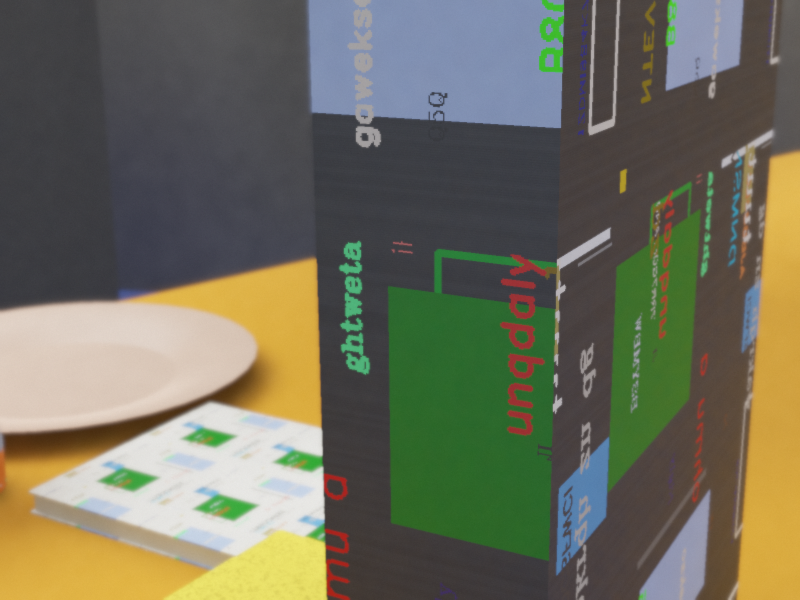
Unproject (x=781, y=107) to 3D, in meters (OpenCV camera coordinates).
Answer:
(0.907, -0.458, 2.875)

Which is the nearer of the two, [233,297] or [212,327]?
[212,327]

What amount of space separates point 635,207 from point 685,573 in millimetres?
154

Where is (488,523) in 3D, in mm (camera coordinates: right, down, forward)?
(21, 52, 281)

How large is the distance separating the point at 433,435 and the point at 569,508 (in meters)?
0.036

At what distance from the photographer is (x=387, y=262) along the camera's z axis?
0.906ft

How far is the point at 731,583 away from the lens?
1.544 ft

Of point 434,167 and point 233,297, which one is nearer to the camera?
point 434,167

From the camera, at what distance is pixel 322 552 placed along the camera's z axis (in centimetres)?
46.8

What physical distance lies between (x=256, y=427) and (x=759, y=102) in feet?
1.170

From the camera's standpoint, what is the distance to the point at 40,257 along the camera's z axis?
2258 mm

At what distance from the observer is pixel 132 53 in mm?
3179

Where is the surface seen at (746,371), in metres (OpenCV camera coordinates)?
(0.127, 0.026, 0.445)

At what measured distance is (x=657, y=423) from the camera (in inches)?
13.53

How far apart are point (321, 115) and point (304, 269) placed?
0.771 metres

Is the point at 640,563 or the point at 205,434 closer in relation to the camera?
the point at 640,563

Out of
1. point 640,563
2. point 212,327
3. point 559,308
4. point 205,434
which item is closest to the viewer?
point 559,308

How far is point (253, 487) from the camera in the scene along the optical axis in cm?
59.4

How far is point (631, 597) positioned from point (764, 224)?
0.534 feet

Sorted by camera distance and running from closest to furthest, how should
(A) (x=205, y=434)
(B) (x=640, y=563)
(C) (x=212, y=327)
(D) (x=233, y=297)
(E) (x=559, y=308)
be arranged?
(E) (x=559, y=308)
(B) (x=640, y=563)
(A) (x=205, y=434)
(C) (x=212, y=327)
(D) (x=233, y=297)

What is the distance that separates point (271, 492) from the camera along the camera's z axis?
1.930ft

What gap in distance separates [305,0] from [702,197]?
9.195 ft

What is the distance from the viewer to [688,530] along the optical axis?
39.4 cm
